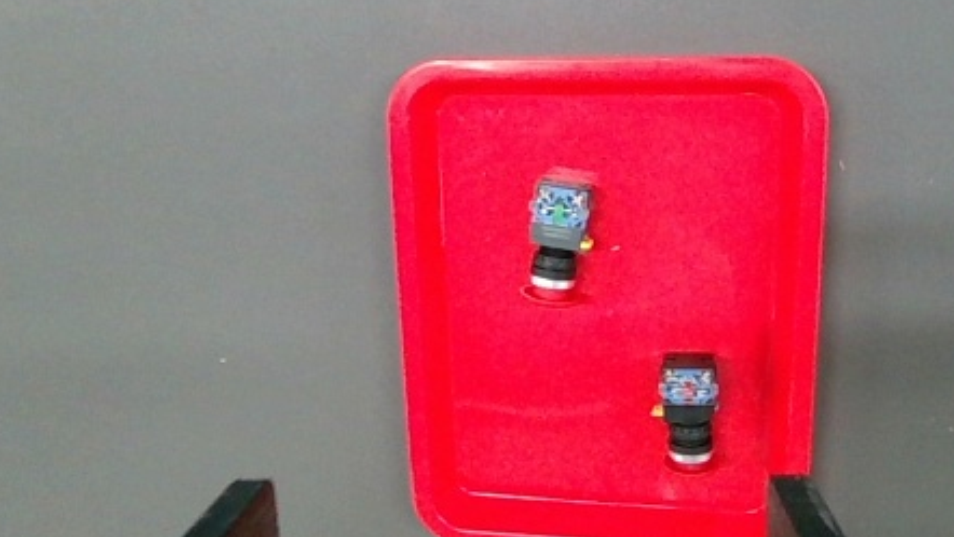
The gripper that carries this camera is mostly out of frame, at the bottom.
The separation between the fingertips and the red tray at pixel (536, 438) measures 42.3 centimetres.
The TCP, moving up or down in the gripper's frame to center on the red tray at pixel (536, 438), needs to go 12.7 centimetres down.
